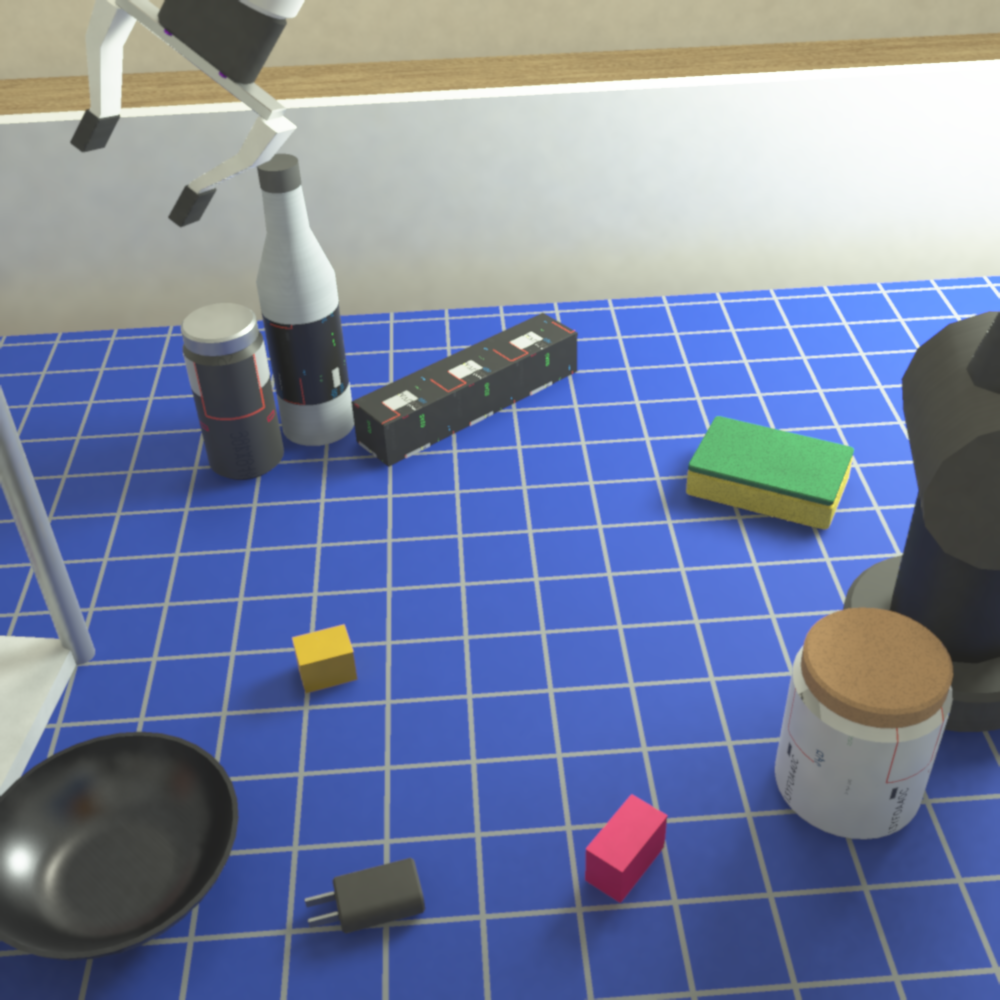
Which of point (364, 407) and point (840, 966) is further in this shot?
point (364, 407)

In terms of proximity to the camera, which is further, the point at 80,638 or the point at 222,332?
the point at 222,332

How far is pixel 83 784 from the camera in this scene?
0.696 m

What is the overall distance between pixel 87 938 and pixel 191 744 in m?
0.116

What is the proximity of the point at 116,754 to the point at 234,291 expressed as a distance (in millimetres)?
604

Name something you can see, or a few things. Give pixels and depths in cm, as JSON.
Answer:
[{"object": "bottle", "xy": [301, 314], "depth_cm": 89.9}, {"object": "sponge", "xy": [770, 471], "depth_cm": 88.5}]

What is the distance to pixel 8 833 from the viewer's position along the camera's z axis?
0.664 meters

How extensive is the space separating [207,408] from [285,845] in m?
0.357

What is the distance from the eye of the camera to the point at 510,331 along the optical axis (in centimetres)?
102.5

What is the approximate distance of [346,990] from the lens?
0.613 meters

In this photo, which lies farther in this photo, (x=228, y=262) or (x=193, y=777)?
(x=228, y=262)

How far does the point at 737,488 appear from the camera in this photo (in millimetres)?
887

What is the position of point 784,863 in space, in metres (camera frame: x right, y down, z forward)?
(0.158, 0.202, 0.663)

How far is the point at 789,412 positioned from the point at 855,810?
42.1 centimetres

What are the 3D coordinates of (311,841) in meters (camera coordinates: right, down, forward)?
(-0.108, 0.196, 0.683)

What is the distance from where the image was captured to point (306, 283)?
34.98 inches

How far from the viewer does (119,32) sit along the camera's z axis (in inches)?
24.20

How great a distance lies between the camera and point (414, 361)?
107.0 cm
